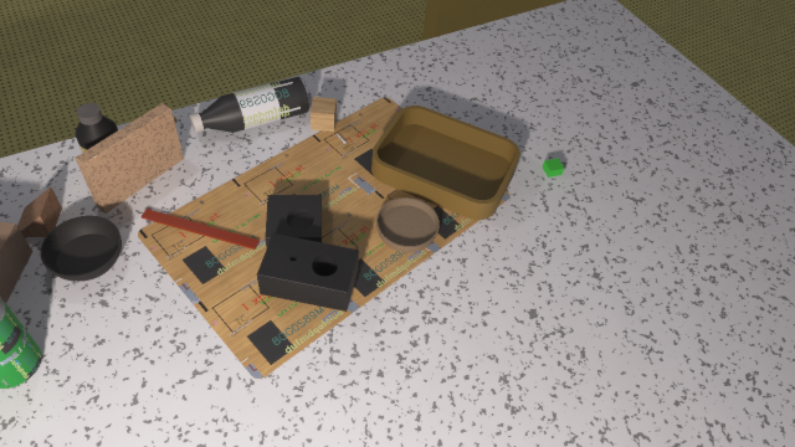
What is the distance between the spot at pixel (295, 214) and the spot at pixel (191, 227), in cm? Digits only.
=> 15
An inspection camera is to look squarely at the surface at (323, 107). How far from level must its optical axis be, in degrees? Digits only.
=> 88
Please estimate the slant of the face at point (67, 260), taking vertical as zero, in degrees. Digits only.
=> 90
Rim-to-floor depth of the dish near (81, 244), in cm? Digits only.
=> 3
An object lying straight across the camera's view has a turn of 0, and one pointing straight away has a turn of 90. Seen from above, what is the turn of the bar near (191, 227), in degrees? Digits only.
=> 16
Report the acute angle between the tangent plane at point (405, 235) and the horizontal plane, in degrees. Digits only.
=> 0
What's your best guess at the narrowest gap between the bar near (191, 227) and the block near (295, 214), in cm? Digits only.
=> 1
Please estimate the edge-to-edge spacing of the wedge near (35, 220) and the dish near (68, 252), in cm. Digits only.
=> 2
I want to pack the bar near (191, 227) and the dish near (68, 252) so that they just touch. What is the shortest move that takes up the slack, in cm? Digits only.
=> 5
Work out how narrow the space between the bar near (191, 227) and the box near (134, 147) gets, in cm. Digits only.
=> 4
